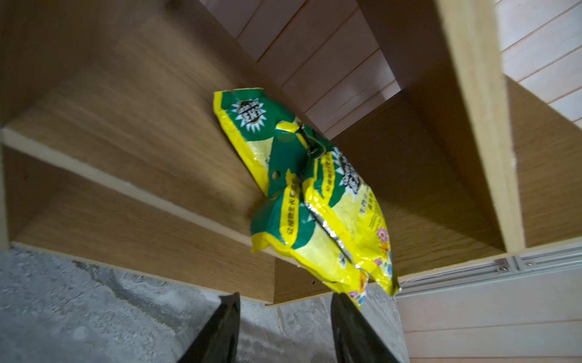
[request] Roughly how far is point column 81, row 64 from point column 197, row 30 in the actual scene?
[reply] about 14.0 cm
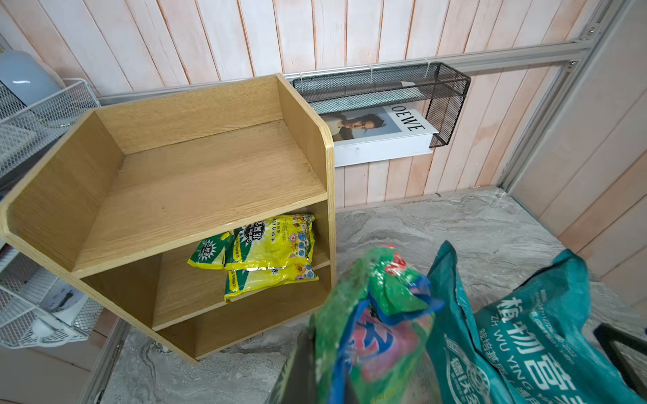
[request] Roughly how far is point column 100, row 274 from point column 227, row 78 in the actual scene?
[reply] about 41.1 cm
